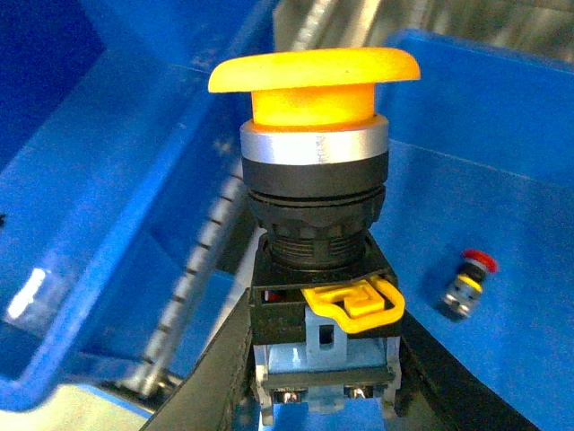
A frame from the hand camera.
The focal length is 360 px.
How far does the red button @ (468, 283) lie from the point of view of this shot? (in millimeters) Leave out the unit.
352

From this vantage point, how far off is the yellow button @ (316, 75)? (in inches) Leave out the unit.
2.3

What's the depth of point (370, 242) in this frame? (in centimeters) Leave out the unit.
8.1

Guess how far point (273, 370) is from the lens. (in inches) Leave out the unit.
2.8

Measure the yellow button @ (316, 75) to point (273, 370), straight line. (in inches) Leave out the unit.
2.2

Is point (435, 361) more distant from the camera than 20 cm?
no

